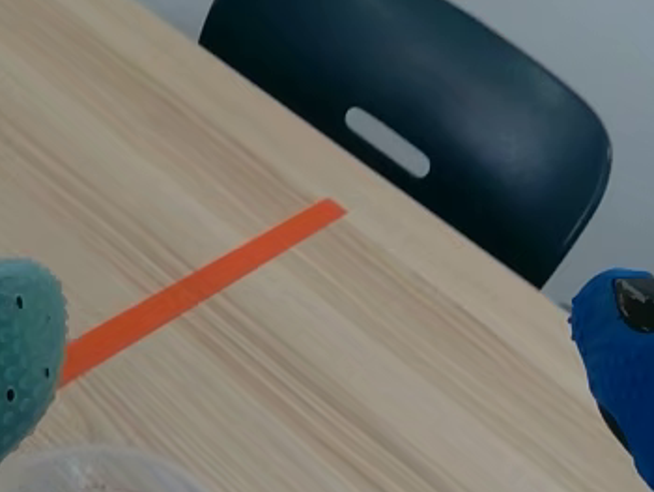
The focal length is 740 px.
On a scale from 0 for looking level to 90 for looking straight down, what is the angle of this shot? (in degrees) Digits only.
40
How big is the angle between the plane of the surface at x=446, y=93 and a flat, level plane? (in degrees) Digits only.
63
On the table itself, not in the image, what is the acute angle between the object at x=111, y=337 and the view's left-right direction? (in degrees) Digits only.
52
